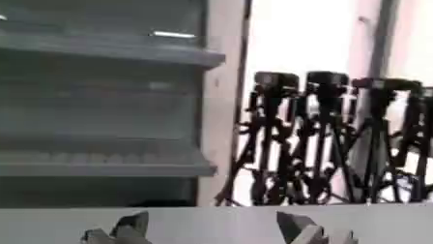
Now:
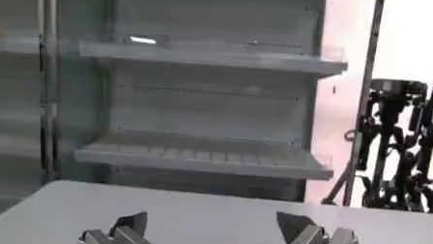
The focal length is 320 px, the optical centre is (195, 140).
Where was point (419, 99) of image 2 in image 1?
[293, 91]
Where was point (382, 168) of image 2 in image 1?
[265, 160]
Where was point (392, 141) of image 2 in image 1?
[274, 133]
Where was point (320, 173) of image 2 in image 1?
[207, 169]
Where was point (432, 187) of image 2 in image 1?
[310, 174]
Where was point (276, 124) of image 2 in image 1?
[165, 120]
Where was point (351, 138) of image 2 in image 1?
[243, 132]
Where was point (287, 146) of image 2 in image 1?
[177, 143]
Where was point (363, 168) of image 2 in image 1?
[252, 161]
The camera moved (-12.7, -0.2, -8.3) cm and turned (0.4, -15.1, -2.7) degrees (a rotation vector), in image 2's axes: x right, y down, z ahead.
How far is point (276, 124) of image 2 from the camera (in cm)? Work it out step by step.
Match in image 1: (165, 120)
Lens distortion: small
With the camera's turn undone = (165, 120) rotated by (-0.4, 15.1, 2.7) degrees = (251, 123)
Parallax in x = 251 - 276 = -25 px
Pixels from centre = 251 - 195 = 56 px
Depth = (focal length × move right - pixels from centre × move ahead) / parallax = (320 × (-12.7) - 56 × (-8.3)) / (-25) = (-4064 - (-464.8)) / (-25) = -3599.2 / (-25) = 144.0 cm
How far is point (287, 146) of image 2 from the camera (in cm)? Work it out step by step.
Match in image 1: (177, 143)
Lens distortion: small
With the camera's turn undone = (177, 143) rotated by (-0.4, 15.1, 2.7) degrees = (262, 146)
Parallax in x = 262 - 287 = -25 px
Pixels from centre = 262 - 195 = 67 px
Depth = (focal length × move right - pixels from centre × move ahead) / parallax = (320 × (-12.7) - 67 × (-8.3)) / (-25) = (-4064 - (-556.1)) / (-25) = -3507.9 / (-25) = 140.3 cm
